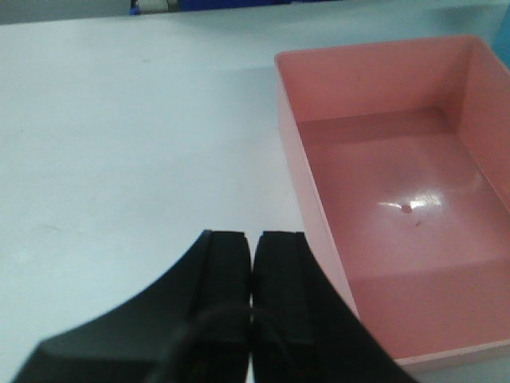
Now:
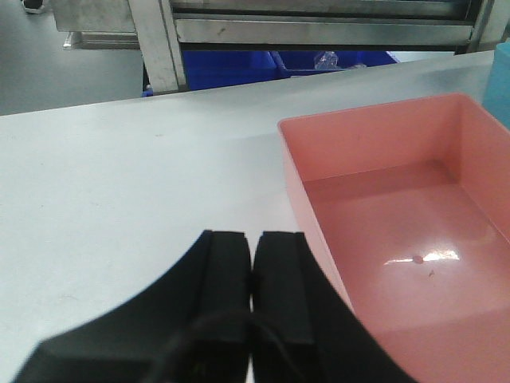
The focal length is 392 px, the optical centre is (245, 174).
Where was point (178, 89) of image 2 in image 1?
[168, 9]
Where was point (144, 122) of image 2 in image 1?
[130, 45]
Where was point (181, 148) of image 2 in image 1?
[170, 77]
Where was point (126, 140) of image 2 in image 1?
[110, 64]
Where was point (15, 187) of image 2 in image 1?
out of view
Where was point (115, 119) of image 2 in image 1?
[98, 39]
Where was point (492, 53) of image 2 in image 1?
out of view
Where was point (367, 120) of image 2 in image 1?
[372, 60]
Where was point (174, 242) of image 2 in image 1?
[160, 177]
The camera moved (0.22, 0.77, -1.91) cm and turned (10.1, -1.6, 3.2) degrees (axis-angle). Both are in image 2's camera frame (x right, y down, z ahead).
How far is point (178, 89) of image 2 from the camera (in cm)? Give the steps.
Same point in image 1: (168, 9)
Lens distortion: small
Corrected for the turn = (168, 9) rotated by (-10.1, 1.6, -3.2) degrees = (176, 90)
Parallax in x = 176 - 178 = -2 px, too small to triangulate
Depth ≈ 62.5 cm
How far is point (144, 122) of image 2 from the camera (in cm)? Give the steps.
Same point in image 1: (130, 45)
Lens distortion: small
Corrected for the turn = (130, 45) rotated by (-10.1, 1.6, -3.2) degrees = (141, 125)
Parallax in x = 141 - 144 = -3 px, too small to triangulate
Depth ≈ 58.4 cm
